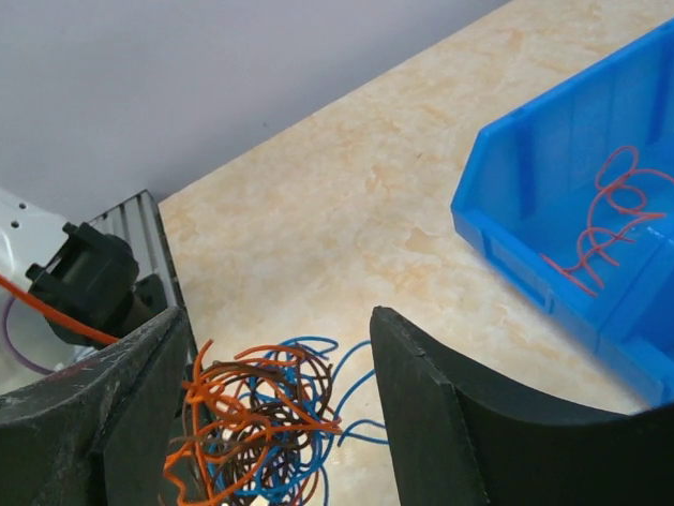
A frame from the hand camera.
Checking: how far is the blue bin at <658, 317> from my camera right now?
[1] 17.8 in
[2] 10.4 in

2

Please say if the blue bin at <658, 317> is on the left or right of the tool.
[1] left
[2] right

2

